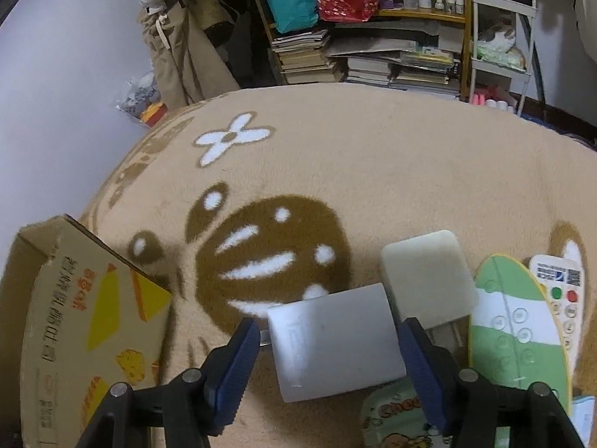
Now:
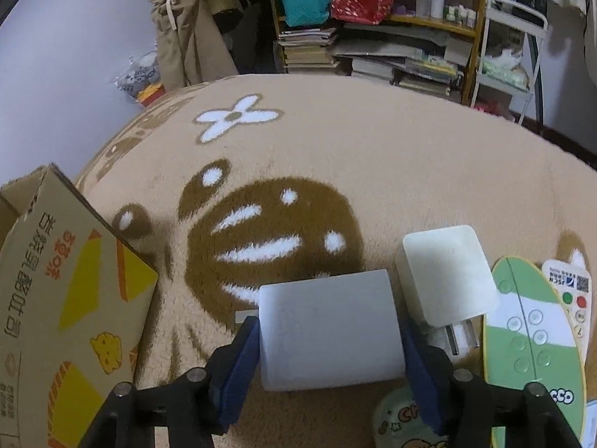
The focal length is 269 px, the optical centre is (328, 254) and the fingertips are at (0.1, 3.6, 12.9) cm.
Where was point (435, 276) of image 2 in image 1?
[416, 283]
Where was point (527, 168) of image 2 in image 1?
[518, 159]
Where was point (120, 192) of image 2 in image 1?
[132, 219]
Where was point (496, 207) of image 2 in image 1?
[483, 205]
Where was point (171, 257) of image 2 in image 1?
[182, 278]
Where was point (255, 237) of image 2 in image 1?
[253, 255]
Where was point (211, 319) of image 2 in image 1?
[220, 331]
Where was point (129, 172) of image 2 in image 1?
[138, 198]
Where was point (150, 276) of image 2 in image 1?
[164, 297]
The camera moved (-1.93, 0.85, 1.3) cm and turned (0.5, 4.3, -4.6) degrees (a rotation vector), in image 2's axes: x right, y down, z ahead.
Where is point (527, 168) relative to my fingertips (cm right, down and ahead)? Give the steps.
In image 1: (518, 159)
Lens distortion: too large to triangulate
Depth by eye: about 18.7 cm
Right of the camera: about 18.3 cm
Down from the camera: about -7.9 cm
From the fingertips = (right, down, depth) - fingertips = (18.3, -7.9, 18.7) - (0.1, 3.6, 12.9) = (18.2, -11.5, 5.8) cm
Is that point where the fingertips would close? no
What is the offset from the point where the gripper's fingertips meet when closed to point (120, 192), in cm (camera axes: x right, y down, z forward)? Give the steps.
In image 1: (132, 219)
Lens distortion: too large to triangulate
Depth by eye: about 20.4 cm
Right of the camera: about -20.8 cm
Down from the camera: about -6.1 cm
From the fingertips = (right, down, depth) - fingertips = (-20.8, -6.1, 20.4) - (0.1, 3.6, 12.9) = (-20.9, -9.7, 7.5) cm
Is that point where the fingertips would close? no
